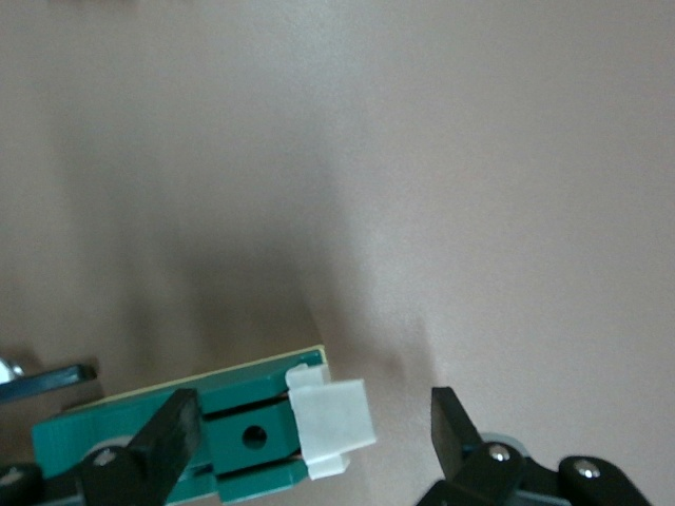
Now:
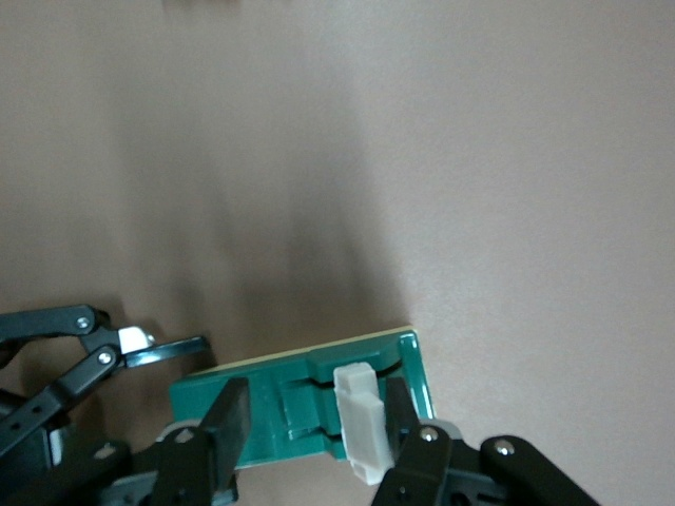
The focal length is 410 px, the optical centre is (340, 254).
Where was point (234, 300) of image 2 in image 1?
[126, 323]
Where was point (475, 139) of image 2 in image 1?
[385, 146]
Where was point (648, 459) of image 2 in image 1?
hidden
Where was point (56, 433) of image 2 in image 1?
out of view
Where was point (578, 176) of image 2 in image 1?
[490, 183]
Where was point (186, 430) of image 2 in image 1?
on the gripper
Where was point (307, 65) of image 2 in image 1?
[209, 69]
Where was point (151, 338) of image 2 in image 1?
[18, 371]
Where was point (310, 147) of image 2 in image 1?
[212, 154]
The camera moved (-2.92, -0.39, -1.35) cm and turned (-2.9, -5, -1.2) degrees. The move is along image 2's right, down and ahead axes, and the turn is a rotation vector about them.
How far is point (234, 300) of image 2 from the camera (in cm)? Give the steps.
In image 1: (126, 323)
Lens distortion: small
Corrected for the turn = (126, 323) rotated by (2.9, 5, 1.2) degrees = (170, 296)
Disparity in x = 170 - 234 = -64 px
Pixels from centre = 170 - 340 = -170 px
Depth = (focal length * move right - pixels from centre * move ahead) / disparity = (410 * (-2.92) - (-170) * (-1.35)) / (-64) = (-1197.2 - 229.5) / (-64) = -1426.7 / (-64) = 22.3 cm
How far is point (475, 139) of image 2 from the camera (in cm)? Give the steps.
In image 1: (385, 146)
Lens distortion: small
Corrected for the turn = (385, 146) rotated by (2.9, 5, 1.2) degrees = (425, 123)
Disparity in x = 425 - 475 = -50 px
Pixels from centre = 425 - 340 = 85 px
Depth = (focal length * move right - pixels from centre * move ahead) / disparity = (410 * (-2.92) - 85 * (-1.35)) / (-50) = (-1197.2 - (-114.75)) / (-50) = -1082.45 / (-50) = 21.6 cm
